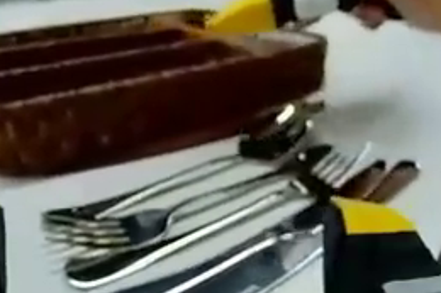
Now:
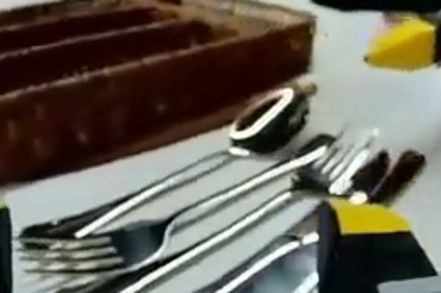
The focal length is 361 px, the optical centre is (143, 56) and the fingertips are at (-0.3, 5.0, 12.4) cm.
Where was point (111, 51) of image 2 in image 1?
[135, 66]
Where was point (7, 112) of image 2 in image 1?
[39, 114]
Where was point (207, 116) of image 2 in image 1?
[221, 125]
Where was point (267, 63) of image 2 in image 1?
[278, 80]
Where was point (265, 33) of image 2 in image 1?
[277, 52]
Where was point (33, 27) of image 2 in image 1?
[65, 44]
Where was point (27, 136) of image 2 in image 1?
[56, 135]
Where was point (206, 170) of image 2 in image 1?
[214, 170]
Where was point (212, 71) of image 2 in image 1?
[227, 86]
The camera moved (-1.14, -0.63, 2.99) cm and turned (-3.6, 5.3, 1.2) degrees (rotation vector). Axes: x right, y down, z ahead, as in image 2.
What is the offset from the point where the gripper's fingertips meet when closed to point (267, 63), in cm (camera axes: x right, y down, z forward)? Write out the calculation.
In image 1: (278, 80)
Lens distortion: too large to triangulate
Estimated depth ≈ 29.4 cm
Right of the camera ≈ 10.5 cm
Down from the camera ≈ 0.6 cm
From the fingertips = (right, down, depth) − fingertips = (10.5, 0.6, 29.4) − (-0.3, 5.0, 12.4) = (10.8, -4.4, 17.0) cm
Would the fingertips close on that exact spot? no
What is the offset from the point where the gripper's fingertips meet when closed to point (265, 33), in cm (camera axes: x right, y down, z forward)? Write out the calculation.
In image 1: (277, 52)
Lens distortion: small
Corrected for the turn = (277, 52) rotated by (3.6, -5.3, -1.2) degrees = (240, 27)
Disparity in x = 240 − 265 = -25 px
Pixels from centre = 240 − 143 = 97 px
Depth = (focal length × move right − pixels from centre × move ahead) ÷ disparity = (361 × (-1.14) − 97 × 2.99) ÷ (-25) = (-411.54 − 290.03) ÷ (-25) = -701.57 ÷ (-25) = 28.1 cm
Right of the camera ≈ 9.9 cm
Down from the camera ≈ -1.9 cm
From the fingertips = (right, down, depth) − fingertips = (9.9, -1.9, 28.1) − (-0.3, 5.0, 12.4) = (10.2, -6.9, 15.7) cm
Would the fingertips close on that exact spot? no
